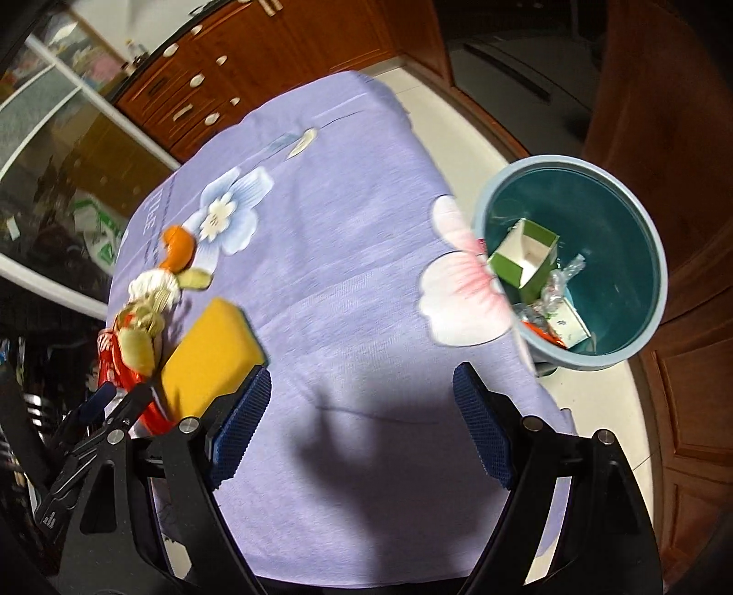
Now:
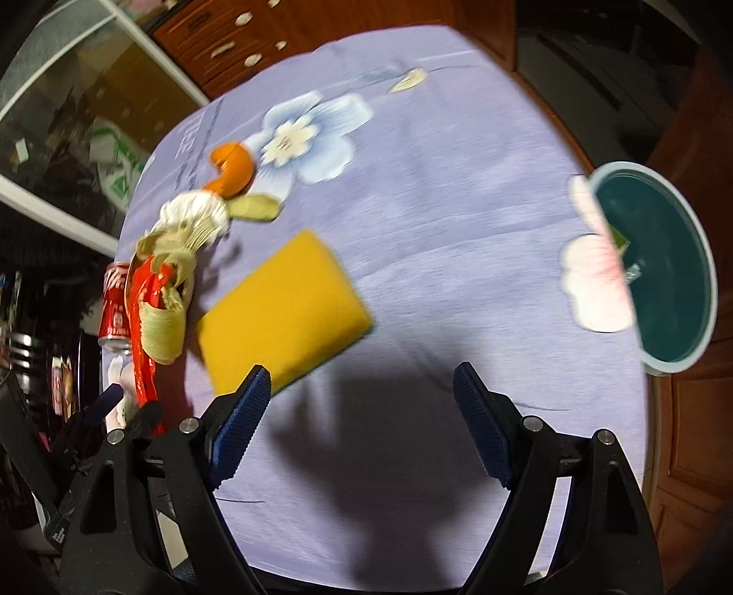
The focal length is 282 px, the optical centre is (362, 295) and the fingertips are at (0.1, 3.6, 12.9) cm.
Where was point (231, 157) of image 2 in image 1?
[173, 240]
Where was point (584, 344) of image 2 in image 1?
[443, 360]
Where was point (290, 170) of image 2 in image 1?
[217, 245]
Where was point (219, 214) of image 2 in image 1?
[172, 286]
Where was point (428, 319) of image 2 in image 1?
[302, 354]
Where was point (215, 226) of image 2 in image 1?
[170, 295]
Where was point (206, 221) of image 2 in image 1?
[163, 292]
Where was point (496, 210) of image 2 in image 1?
[358, 253]
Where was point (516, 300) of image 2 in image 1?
[372, 329]
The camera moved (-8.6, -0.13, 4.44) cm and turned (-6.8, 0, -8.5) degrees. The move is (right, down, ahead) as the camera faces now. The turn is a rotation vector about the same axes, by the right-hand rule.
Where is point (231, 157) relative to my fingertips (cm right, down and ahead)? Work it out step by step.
In image 1: (173, 240)
Lens distortion: too large to triangulate
Depth by eye ≈ 21.7 cm
Right of the camera ≈ -12.0 cm
Down from the camera ≈ -12.7 cm
From the fingertips = (right, down, depth) − fingertips = (-12.0, -12.7, 21.7) − (0.1, 3.6, 12.9) = (-12.1, -16.3, 8.8) cm
Would the fingertips close on that exact spot? no
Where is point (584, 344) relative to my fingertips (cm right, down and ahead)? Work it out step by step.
In image 1: (443, 360)
Lens distortion: too large to triangulate
Depth by eye ≈ 12.8 cm
Right of the camera ≈ 13.3 cm
Down from the camera ≈ 2.9 cm
From the fingertips = (right, down, depth) − fingertips = (13.3, 2.9, 12.8) − (0.1, 3.6, 12.9) = (13.2, -0.7, -0.1) cm
Would the fingertips close on that exact spot? no
